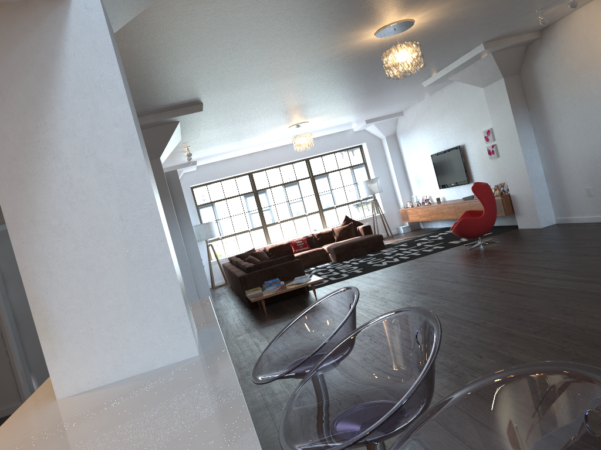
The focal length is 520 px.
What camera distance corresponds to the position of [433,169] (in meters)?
12.2

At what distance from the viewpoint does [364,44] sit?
602 centimetres

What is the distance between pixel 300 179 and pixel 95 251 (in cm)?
1164

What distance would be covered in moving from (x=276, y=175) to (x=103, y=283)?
37.8ft

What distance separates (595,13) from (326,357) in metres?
7.21

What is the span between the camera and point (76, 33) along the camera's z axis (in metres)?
2.21

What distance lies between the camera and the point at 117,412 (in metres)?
1.77

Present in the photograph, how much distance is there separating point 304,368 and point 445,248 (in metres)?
7.79

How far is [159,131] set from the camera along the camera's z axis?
7.01 m

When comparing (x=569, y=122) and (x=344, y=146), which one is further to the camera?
(x=344, y=146)

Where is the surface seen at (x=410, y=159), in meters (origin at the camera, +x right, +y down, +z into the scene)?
(2.79, -1.66, 13.18)

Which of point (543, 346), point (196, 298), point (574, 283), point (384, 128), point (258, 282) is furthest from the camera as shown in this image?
point (384, 128)

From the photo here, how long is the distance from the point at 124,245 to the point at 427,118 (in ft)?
34.6

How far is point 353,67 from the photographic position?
22.8 feet

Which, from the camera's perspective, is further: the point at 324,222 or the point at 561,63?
the point at 324,222

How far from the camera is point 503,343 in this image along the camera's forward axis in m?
3.86

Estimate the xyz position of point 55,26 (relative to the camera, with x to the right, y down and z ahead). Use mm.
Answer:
(-1031, -838, 2189)

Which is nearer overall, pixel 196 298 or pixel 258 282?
pixel 196 298

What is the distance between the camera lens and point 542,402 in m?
0.89

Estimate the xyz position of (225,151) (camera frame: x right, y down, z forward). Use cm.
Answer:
(-168, -164, 1158)

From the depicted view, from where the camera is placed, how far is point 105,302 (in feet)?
7.24

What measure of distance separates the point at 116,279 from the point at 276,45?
3.64 meters

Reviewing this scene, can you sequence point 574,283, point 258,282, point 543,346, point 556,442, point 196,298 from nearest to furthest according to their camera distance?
1. point 556,442
2. point 543,346
3. point 574,283
4. point 196,298
5. point 258,282
